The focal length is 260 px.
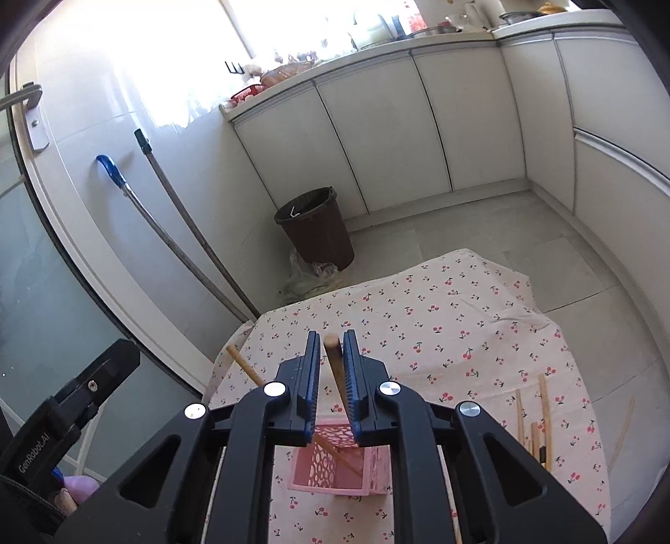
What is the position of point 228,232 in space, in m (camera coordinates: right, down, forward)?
(-0.356, -0.154, 0.839)

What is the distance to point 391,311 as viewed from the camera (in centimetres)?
43.0

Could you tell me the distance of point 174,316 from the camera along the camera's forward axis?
0.547 m

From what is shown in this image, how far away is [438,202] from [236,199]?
876 mm

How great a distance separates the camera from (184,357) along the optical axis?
437 millimetres

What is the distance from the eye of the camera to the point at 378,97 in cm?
81.7

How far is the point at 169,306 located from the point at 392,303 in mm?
513

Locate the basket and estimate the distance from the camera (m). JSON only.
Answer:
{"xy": [326, 489], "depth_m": 0.167}

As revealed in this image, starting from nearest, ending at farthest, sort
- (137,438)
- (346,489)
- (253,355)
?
1. (346,489)
2. (137,438)
3. (253,355)

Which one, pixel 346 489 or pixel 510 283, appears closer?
pixel 346 489

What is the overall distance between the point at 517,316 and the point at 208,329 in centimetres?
70.8

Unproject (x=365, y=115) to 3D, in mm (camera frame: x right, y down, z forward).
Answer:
(139, -637, 874)

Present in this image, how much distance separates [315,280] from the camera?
987 mm

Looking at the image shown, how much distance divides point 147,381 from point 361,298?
437 mm

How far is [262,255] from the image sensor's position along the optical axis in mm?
1003

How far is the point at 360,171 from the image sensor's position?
3.404ft

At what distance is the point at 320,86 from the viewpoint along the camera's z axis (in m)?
0.815

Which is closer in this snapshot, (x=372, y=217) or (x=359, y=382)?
(x=359, y=382)
